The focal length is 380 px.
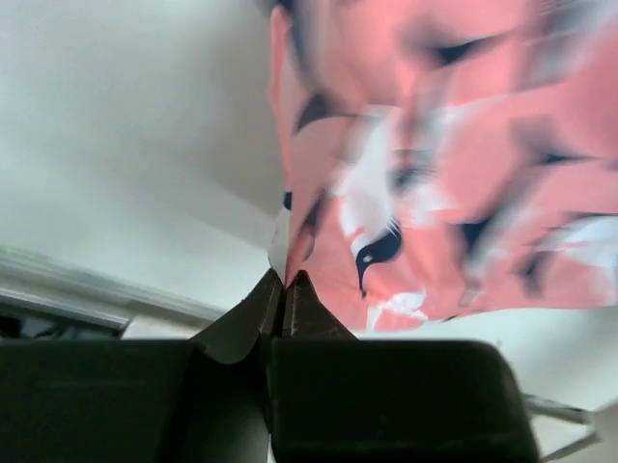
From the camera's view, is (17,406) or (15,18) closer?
(17,406)

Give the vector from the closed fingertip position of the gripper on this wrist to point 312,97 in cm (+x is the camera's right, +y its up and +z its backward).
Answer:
(1.1, 8.6, -4.2)

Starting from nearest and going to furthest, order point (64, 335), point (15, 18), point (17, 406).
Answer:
point (17, 406) < point (15, 18) < point (64, 335)

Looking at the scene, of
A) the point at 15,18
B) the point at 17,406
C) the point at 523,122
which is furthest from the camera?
the point at 523,122

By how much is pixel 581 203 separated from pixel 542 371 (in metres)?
0.33

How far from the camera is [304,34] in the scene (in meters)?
0.17

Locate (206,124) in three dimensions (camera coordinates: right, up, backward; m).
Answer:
(-0.052, 0.060, -0.206)

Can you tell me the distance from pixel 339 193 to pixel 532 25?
125mm

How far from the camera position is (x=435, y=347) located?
3.4 cm

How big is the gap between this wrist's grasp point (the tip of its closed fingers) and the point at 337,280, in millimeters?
102

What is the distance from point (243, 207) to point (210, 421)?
0.20 metres

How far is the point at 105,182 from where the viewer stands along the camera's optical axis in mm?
218

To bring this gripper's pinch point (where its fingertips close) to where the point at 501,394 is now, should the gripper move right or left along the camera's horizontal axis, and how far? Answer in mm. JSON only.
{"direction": "right", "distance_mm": 22}

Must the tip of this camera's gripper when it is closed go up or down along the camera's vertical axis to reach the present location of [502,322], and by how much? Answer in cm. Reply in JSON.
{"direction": "down", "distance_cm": 7.1}

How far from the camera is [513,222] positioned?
0.26 m

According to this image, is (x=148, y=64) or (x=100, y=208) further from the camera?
(x=100, y=208)

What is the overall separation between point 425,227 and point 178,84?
0.17 m

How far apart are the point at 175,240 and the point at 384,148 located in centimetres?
14.7

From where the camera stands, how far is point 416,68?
0.19 meters

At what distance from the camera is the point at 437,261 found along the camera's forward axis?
0.27 meters

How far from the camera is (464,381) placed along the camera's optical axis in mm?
32

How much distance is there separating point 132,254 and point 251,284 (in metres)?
0.09

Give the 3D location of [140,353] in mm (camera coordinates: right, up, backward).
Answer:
(-14, -11, -34)

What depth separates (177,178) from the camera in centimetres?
22.4

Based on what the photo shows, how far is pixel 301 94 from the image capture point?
190 mm

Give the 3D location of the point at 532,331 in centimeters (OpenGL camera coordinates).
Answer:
(25.0, -10.4, -40.6)
